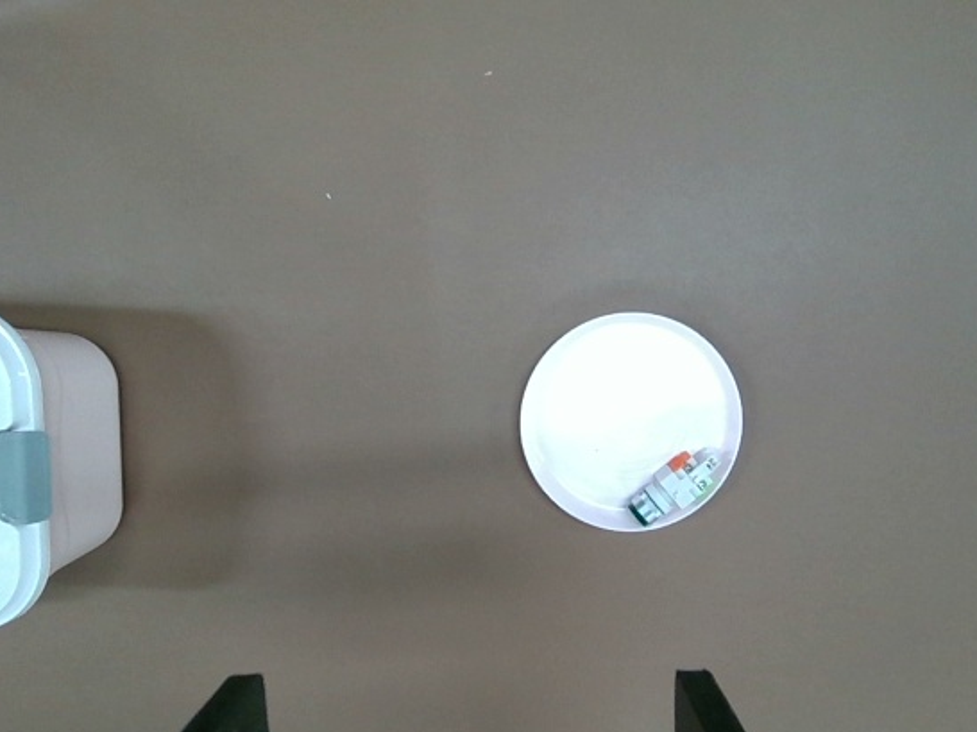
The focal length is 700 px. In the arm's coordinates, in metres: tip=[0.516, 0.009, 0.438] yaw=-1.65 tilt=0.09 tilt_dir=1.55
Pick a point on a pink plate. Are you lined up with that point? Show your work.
Pink plate: pixel (612, 410)
Going straight down, the gripper lands at: (547, 439)
Gap right in the image ≈ 0.056 m
Gap up in the image ≈ 0.025 m
Image right, in the arm's axes = (cos(yaw), sin(yaw)) = (cos(-1.65), sin(-1.65)) = (-0.079, -0.997)
Image up, in the arm's axes = (-sin(yaw), cos(yaw)) = (0.997, -0.079)
Move = gap right × image right + gap up × image up = 0.056 × (-0.079, -0.997) + 0.025 × (0.997, -0.079) = (0.021, -0.058) m
Goal = tip + move = (0.516, 0.009) + (0.021, -0.058) = (0.537, -0.049) m
Distance to move = √(0.021² + (-0.058)²) = 0.062 m
Lined up (within 0.02 m)? 0.062 ≥ 0.02, so no
